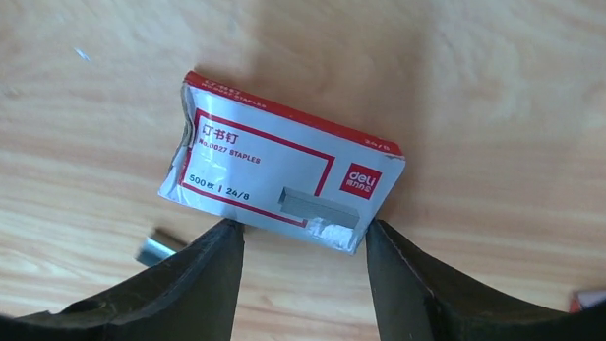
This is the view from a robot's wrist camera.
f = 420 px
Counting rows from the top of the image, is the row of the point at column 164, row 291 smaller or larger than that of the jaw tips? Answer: larger
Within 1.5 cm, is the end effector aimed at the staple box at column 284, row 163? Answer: no
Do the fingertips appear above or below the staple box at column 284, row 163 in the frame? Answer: below
